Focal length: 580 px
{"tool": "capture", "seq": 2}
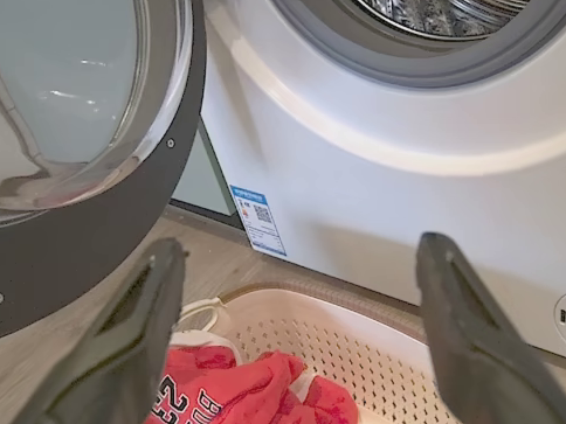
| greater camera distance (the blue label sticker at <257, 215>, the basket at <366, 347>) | the blue label sticker |
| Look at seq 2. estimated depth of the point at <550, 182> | 18.2 inches |
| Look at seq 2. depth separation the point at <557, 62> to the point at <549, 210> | 2.6 inches |
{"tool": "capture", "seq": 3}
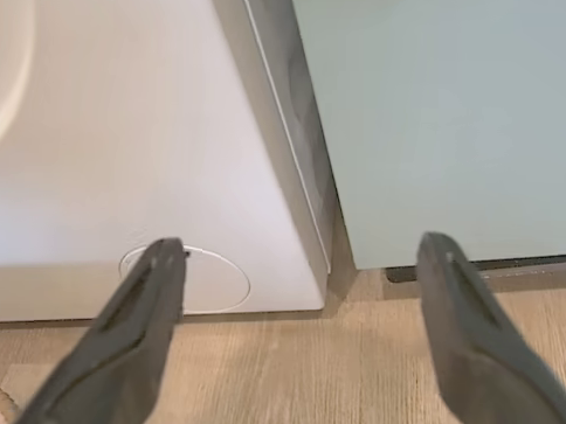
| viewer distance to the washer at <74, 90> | 13.1 inches |
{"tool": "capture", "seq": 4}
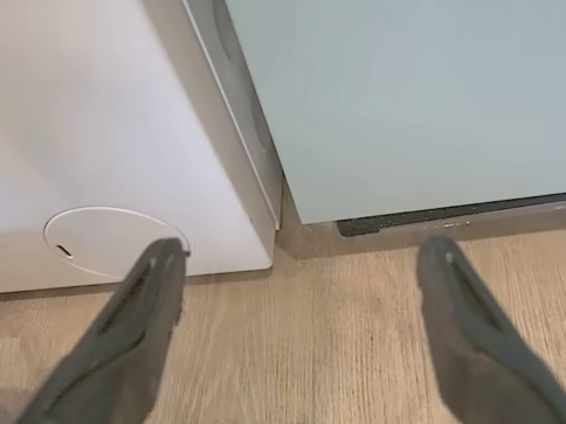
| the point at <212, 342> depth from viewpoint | 19.5 inches |
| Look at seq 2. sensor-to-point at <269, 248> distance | 32.5 inches |
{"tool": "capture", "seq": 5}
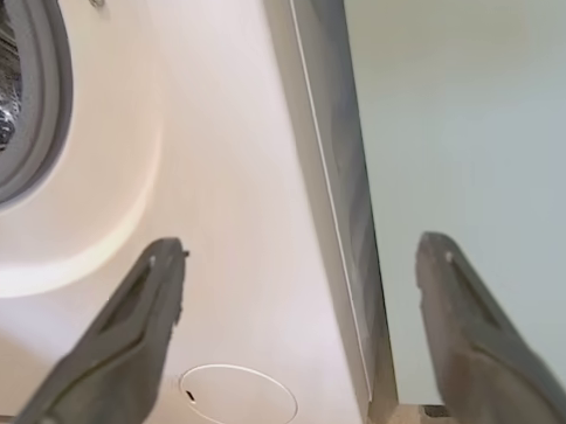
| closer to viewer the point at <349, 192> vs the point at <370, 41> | the point at <370, 41> |
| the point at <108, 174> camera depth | 16.1 inches |
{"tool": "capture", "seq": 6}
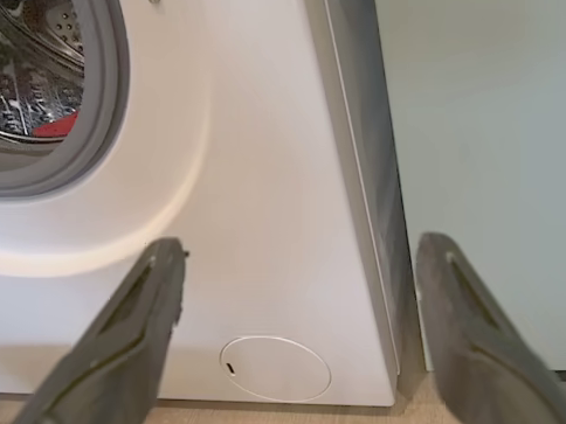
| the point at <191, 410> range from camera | 26.6 inches |
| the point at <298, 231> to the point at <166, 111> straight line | 5.4 inches |
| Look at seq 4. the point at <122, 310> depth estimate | 3.4 inches |
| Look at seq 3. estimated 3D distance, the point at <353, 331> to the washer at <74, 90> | 12.9 inches |
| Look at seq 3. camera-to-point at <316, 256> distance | 18.7 inches |
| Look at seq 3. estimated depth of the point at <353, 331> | 21.0 inches |
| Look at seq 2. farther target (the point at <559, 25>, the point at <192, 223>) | the point at <192, 223> |
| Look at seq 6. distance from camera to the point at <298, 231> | 17.8 inches |
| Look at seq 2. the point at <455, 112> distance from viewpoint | 19.7 inches |
